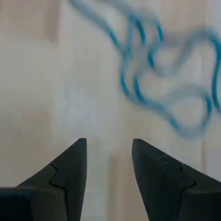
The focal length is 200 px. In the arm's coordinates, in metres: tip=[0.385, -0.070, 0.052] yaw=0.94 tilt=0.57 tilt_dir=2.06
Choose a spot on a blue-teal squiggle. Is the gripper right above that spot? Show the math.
Blue-teal squiggle: pixel (139, 91)
Going straight down, the gripper lands at: (91, 146)
Error right in the image ≈ 0.040 m
Error up in the image ≈ 0.044 m
Image right, in the arm's axes = (cos(yaw), sin(yaw)) = (cos(0.94), sin(0.94)) = (0.590, 0.808)
Image up, in the arm's axes = (-sin(yaw), cos(yaw)) = (-0.808, 0.590)
Move = error right × image right + error up × image up = 0.040 × (0.590, 0.808) + 0.044 × (-0.808, 0.590) = (-0.012, 0.058) m
Goal = tip + move = (0.385, -0.070) + (-0.012, 0.058) = (0.373, -0.012) m
Length of the move = √((-0.012)² + 0.058²) = 0.059 m
Lined up (within 0.02 m)? 0.059 ≥ 0.02, so no
